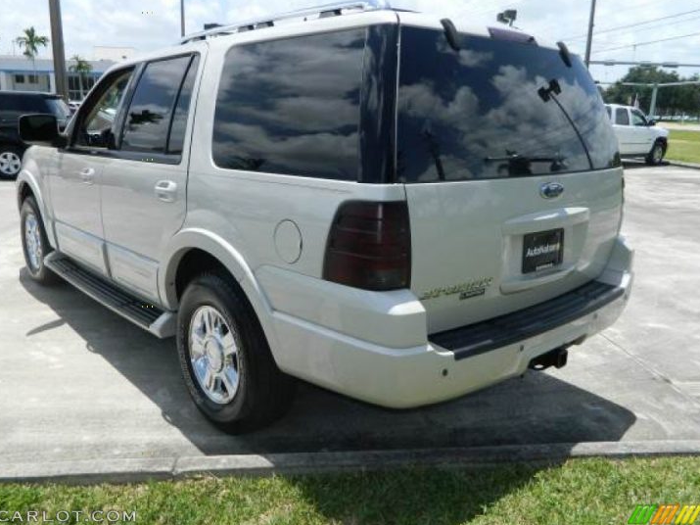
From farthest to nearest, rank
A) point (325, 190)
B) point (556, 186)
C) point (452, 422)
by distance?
point (452, 422) → point (556, 186) → point (325, 190)

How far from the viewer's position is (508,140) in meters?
2.81

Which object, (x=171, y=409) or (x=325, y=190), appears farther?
(x=171, y=409)

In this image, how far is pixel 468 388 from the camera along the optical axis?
266cm

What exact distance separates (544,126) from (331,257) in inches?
51.8

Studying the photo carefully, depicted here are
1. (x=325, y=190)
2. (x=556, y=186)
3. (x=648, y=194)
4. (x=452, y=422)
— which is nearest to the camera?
(x=325, y=190)

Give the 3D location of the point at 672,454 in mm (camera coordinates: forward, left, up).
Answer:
(3132, -1616, -966)

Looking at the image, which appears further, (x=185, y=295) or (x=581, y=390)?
(x=581, y=390)

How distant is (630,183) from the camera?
611 inches

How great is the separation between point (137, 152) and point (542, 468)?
114 inches

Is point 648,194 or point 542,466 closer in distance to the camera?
point 542,466

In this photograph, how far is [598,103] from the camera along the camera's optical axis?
349 cm

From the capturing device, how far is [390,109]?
2418 mm

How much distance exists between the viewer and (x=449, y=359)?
99.4 inches

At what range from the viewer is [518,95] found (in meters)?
2.91

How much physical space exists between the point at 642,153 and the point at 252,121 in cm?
2038

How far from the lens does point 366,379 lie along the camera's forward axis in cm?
249

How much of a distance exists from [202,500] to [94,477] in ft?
1.75

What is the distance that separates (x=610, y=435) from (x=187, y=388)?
7.80 ft

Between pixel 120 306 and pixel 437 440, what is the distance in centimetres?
218

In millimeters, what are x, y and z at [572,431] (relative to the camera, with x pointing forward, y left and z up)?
(3435, -1227, -933)

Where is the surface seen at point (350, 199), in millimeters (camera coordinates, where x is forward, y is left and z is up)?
(2418, -3, 248)

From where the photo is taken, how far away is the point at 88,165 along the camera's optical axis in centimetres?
429
